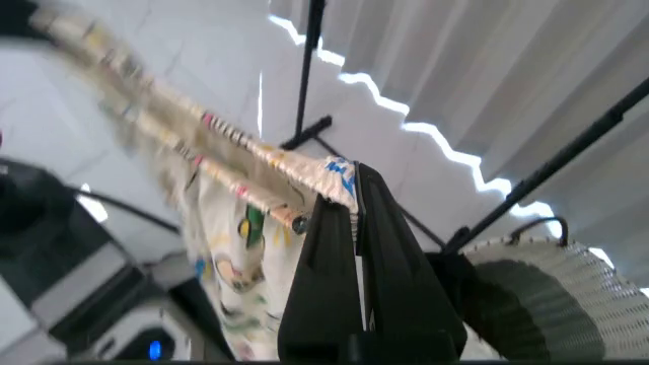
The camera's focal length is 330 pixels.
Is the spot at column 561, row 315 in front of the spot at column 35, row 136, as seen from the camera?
Yes
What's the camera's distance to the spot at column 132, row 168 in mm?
The spot at column 132, row 168 lies at roughly 1187 mm from the camera.
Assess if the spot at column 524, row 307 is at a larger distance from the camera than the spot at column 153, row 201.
No
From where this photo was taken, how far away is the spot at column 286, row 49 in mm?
Relative to the camera, the spot at column 286, row 49 sits at a depth of 1680 mm.
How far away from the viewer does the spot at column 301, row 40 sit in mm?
The distance from the camera to the spot at column 301, row 40 is 1724 mm.
